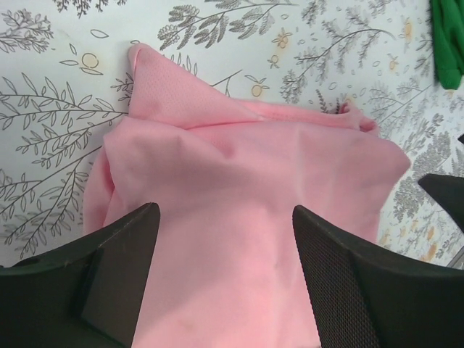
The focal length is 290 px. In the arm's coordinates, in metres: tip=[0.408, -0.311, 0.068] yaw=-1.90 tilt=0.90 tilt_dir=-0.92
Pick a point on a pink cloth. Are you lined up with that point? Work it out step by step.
Pink cloth: at (226, 164)
Where the gripper would land if lowered straight down: (194, 198)
Gap right in the image ≈ 0.014 m
Gap up in the image ≈ 0.022 m
Image right, in the arm's axes = (cos(yaw), sin(yaw)) = (cos(-1.90), sin(-1.90)) = (-0.323, -0.946)
Image up, in the arm's axes = (-sin(yaw), cos(yaw)) = (0.946, -0.323)
Move = gap right × image right + gap up × image up = 0.014 × (-0.323, -0.946) + 0.022 × (0.946, -0.323) = (0.016, -0.020) m
Target = tip + move = (0.408, -0.311) + (0.016, -0.020) = (0.424, -0.331) m
Length of the move = √(0.016² + (-0.020)²) = 0.026 m
Lined up (within 0.02 m)? 0.026 ≥ 0.02, so no
